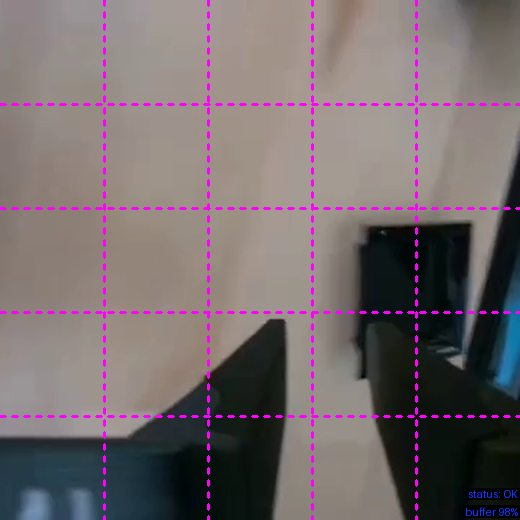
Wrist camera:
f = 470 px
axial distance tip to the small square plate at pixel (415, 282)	95mm
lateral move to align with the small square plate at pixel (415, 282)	Right: 44mm
